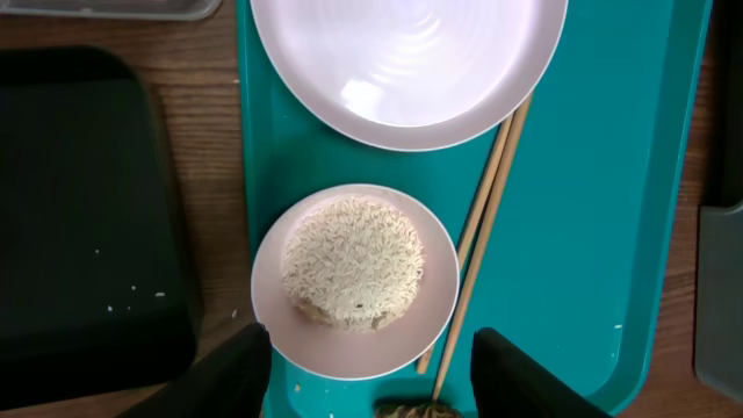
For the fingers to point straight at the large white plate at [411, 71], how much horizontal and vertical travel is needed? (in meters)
You point straight at the large white plate at [411, 71] after moving 0.025 meters right and 0.046 meters up.

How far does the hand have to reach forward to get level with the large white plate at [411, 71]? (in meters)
The gripper's remaining advance to be level with the large white plate at [411, 71] is 0.180 meters.

